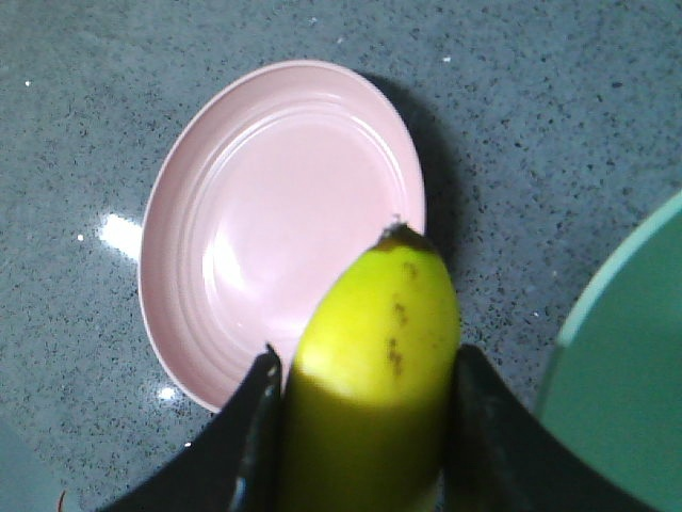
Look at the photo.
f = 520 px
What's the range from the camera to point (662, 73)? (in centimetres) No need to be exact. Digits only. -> 22
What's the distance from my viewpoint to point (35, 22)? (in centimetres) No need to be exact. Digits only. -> 54
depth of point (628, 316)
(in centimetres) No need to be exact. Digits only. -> 14
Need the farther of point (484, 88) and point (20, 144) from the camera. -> point (20, 144)
